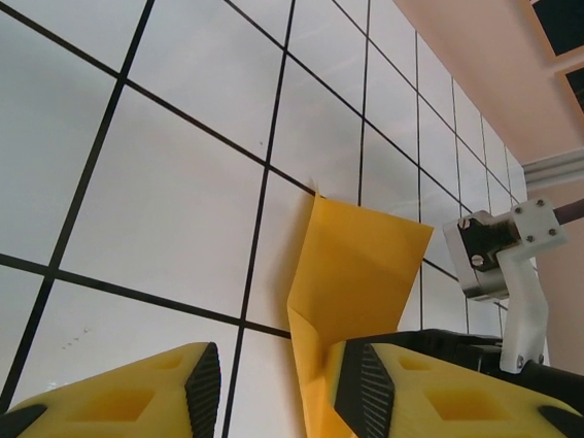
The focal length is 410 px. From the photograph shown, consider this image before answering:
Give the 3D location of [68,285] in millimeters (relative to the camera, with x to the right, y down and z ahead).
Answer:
(-91, 27, 164)

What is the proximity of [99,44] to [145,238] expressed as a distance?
0.097 meters

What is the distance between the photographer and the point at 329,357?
0.242 m

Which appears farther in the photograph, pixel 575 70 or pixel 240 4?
pixel 575 70

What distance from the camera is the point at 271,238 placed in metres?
0.252

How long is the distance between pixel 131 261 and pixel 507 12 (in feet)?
1.778

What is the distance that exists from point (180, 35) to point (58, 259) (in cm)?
14.4

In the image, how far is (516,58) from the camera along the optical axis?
560 mm

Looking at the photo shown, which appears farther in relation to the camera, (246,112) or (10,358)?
(246,112)

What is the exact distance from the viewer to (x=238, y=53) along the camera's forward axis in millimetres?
265

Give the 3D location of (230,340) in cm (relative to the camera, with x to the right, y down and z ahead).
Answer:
(-3.3, 6.4, 21.5)

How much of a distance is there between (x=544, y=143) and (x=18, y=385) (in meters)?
0.814

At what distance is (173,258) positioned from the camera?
0.201 meters

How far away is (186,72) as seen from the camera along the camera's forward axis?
9.08 inches

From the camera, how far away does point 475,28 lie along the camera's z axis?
522 mm

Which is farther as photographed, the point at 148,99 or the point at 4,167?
the point at 148,99

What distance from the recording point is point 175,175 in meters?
0.211
